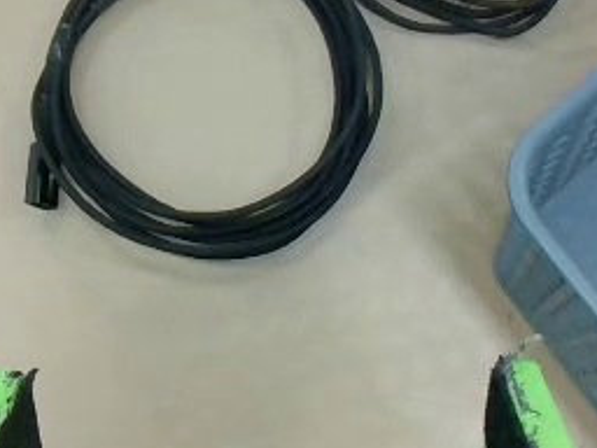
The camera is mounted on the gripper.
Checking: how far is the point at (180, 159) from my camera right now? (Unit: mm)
Its depth is about 393 millimetres.
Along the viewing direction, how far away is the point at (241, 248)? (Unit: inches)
I'd say 14.6 inches.
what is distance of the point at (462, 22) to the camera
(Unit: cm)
I'd say 39.0 centimetres.
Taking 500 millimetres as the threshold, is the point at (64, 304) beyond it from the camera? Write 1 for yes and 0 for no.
0
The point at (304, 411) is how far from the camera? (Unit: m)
Depth: 0.364 metres.
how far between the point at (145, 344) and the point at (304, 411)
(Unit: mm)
Straight line: 77 millimetres.
